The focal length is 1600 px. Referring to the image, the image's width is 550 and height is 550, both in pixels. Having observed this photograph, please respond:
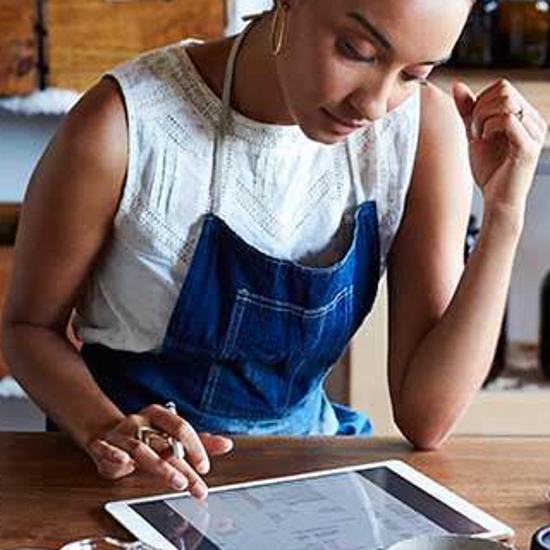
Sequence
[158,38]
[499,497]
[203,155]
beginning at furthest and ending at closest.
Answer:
[158,38], [203,155], [499,497]

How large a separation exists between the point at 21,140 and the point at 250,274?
1.87 meters

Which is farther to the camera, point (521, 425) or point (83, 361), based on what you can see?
point (521, 425)

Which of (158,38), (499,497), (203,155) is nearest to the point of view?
(499,497)

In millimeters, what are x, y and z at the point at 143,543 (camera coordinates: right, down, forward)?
(-109, 223, 1336)

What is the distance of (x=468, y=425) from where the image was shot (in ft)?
10.6

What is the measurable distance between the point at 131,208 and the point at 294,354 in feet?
0.89

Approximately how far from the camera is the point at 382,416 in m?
3.11

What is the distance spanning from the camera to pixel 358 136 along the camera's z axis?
198cm

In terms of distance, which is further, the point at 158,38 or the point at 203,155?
the point at 158,38

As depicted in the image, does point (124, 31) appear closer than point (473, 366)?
No

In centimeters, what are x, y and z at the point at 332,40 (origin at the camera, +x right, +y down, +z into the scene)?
(6, -24, 163)

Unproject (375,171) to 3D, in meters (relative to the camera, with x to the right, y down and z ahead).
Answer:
(0.12, -0.13, 1.97)

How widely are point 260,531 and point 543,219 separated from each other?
2.27m

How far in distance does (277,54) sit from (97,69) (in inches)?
56.6

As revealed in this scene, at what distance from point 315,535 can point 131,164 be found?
569mm

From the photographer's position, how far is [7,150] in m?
3.67

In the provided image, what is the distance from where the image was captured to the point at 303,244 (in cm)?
195

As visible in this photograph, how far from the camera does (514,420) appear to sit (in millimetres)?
3231

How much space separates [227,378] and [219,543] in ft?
1.67

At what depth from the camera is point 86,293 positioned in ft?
6.55

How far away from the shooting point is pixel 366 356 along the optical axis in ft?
10.2

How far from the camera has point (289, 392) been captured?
2.03 metres
